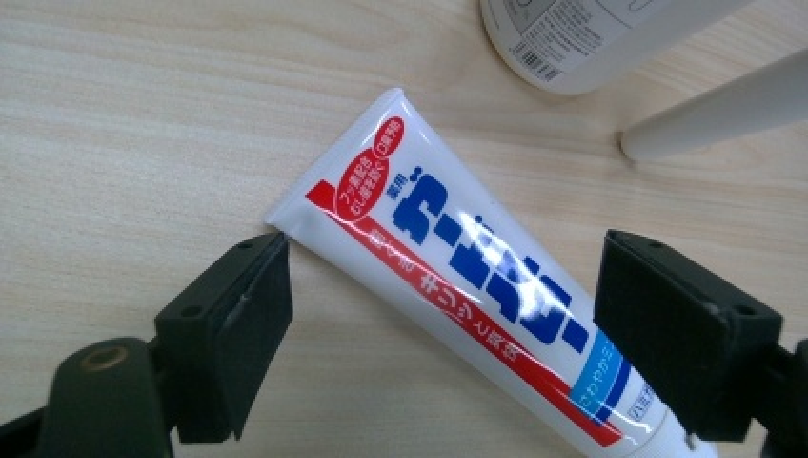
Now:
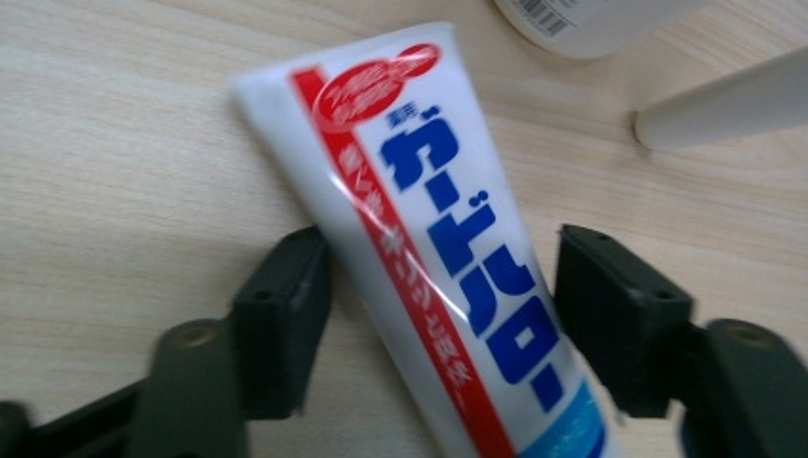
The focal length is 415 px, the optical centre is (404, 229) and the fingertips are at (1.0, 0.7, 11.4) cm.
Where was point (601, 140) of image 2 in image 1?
[594, 156]
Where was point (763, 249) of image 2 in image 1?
[741, 236]
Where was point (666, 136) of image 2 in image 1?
[648, 149]
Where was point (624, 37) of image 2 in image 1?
[604, 78]
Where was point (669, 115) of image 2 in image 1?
[647, 133]
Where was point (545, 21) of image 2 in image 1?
[542, 71]
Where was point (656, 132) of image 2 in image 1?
[639, 147]
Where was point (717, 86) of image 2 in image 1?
[689, 105]
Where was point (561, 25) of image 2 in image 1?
[554, 73]
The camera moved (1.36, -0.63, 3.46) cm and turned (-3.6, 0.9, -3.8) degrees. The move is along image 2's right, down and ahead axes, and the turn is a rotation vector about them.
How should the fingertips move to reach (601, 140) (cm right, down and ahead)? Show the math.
Same point in image 1: (594, 156)
Lens distortion: small
Corrected for the turn = (594, 156) rotated by (3.6, -0.9, 3.8) degrees = (594, 142)
Shift in x = 594 - 601 = -7 px, too small to triangulate
Depth: about 14.4 cm
Right of the camera = (x - centre x) * depth / focal length = (601 - 404) * 14.4 / 415 = 6.8 cm
Down from the camera = (y - centre y) * depth / focal length = (140 - 229) * 14.4 / 415 = -3.1 cm
From the fingertips = (right, down, depth) - fingertips = (6.8, -3.1, 14.4) - (1.0, 0.7, 11.4) = (5.8, -3.8, 3.0) cm
Would the fingertips close on that exact spot? no
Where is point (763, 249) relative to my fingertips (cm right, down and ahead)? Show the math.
Same point in image 1: (741, 236)
Lens distortion: small
Corrected for the turn = (741, 236) rotated by (3.6, -0.9, 3.8) degrees = (730, 232)
Shift in x = 730 - 763 = -33 px
Pixels from centre = 730 - 404 = 326 px
Depth = (focal length * move right - pixels from centre * move ahead) / shift = (415 * 1.36 - 326 * 3.46) / (-33) = (564.4 - 1127.96) / (-33) = -563.56 / (-33) = 17.1 cm
Right of the camera: about 15.0 cm
Down from the camera: about 0.8 cm
From the fingertips = (right, down, depth) - fingertips = (15.0, 0.8, 17.1) - (1.0, 0.7, 11.4) = (14.0, 0.1, 5.7) cm
Would the fingertips close on that exact spot? no
